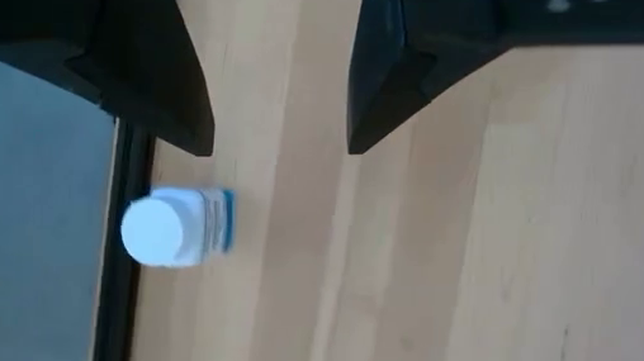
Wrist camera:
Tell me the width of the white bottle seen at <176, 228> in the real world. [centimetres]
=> 4.8cm
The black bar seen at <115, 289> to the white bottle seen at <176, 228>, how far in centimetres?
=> 12.7cm
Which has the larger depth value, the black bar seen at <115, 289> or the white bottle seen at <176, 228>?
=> The black bar
